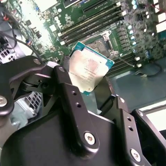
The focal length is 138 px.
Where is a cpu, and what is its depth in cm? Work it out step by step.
Location: (87, 70)
Opposite edges: (68, 59), (101, 79)
Size in pixels = sqrt((101 - 68)^2 + (79 - 59)^2) = 39 px
Real size ≈ 4.4 cm
Depth = focal length * real size / size in pixels = 138 * 4.4 / 39 = 15.6 cm
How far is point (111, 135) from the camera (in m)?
0.08
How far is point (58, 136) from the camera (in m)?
0.07
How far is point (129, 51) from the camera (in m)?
0.35
